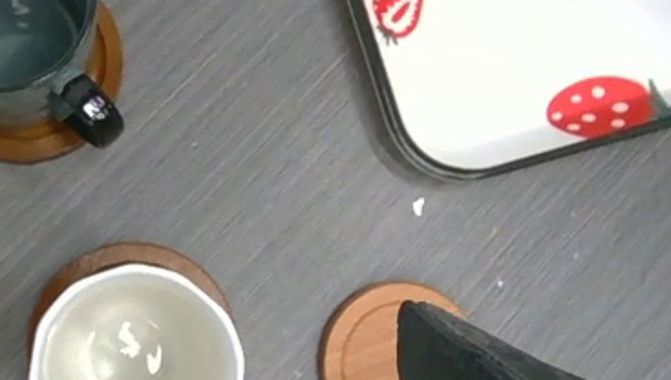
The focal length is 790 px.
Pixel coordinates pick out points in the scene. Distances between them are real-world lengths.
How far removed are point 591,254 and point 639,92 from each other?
102 mm

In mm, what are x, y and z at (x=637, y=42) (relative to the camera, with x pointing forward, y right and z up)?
(518, 175, 87)

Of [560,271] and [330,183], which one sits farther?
[560,271]

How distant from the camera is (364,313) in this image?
1.442 ft

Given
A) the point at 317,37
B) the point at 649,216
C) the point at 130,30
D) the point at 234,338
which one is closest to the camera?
the point at 234,338

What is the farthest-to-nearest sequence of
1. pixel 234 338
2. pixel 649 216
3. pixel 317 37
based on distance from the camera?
pixel 649 216, pixel 317 37, pixel 234 338

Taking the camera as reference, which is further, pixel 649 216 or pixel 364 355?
pixel 649 216

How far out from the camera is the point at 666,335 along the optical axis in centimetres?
49.7

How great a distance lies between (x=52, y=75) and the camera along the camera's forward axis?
1.068 ft

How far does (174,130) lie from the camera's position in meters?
0.431

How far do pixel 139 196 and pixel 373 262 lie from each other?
13.5 cm

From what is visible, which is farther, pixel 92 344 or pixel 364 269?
pixel 364 269

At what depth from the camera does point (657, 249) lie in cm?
50.4

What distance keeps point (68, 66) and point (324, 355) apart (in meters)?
0.205

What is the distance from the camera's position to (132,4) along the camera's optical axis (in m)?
0.435

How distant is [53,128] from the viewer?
1.315 ft

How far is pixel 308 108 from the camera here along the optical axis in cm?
45.6

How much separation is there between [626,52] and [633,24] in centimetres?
1.8

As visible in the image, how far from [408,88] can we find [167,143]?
14.2 centimetres

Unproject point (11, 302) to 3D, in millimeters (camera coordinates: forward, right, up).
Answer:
(391, -170, -59)

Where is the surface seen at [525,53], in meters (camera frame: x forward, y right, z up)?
(0.496, 0.107, 0.079)

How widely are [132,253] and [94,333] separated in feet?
0.152

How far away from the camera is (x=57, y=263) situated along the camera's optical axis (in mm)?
401
